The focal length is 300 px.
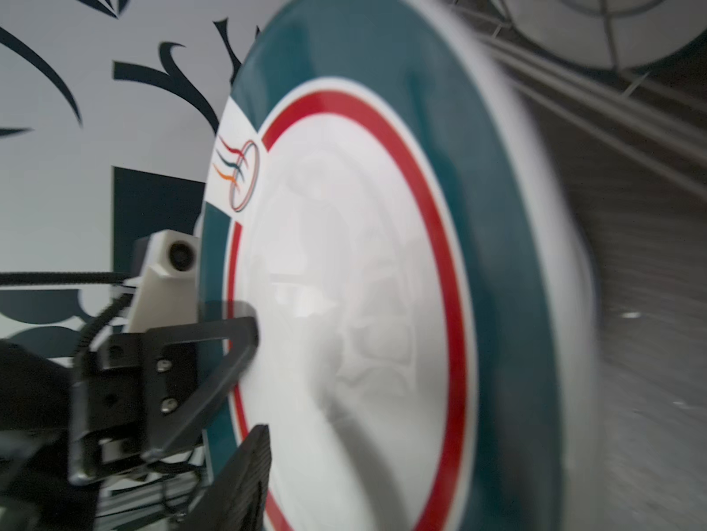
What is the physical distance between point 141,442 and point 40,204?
0.380 m

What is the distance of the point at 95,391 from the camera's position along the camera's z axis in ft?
0.514

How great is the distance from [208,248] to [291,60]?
11.8 centimetres

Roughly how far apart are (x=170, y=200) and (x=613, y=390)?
1.743 ft

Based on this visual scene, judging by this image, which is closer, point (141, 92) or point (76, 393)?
point (76, 393)

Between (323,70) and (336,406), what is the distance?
10.8cm

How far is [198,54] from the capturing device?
40.9 cm

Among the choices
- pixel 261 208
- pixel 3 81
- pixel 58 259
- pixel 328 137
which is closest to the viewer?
pixel 328 137

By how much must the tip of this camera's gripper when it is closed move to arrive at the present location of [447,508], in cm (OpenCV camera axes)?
(2.8, 0.7, -1.8)

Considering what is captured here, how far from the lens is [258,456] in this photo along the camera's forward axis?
0.079 metres

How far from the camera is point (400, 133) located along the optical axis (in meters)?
0.072

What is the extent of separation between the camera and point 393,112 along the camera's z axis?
7.3 cm

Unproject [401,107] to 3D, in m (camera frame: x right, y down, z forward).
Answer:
(0.011, -0.034, 0.069)

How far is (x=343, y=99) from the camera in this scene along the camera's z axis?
0.089 meters

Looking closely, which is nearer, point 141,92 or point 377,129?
point 377,129

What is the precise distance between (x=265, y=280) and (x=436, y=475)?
106 mm

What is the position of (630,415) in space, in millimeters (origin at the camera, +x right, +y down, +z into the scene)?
(167, 85, 183)

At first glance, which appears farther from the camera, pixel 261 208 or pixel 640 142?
pixel 640 142

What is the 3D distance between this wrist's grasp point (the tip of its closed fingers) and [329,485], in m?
0.034

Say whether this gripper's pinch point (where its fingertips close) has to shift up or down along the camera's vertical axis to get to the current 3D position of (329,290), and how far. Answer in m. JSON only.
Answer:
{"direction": "up", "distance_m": 0.043}

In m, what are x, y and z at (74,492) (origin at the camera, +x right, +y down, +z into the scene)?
(-0.197, 0.150, 0.203)

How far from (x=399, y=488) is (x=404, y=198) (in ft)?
0.262

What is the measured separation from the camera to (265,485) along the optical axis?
86 mm

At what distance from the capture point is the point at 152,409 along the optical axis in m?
0.160

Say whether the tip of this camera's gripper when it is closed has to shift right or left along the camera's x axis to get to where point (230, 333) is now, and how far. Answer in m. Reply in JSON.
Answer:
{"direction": "left", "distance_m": 0.063}

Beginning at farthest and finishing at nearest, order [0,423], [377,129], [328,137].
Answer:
[0,423] > [328,137] > [377,129]

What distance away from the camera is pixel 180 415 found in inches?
6.10
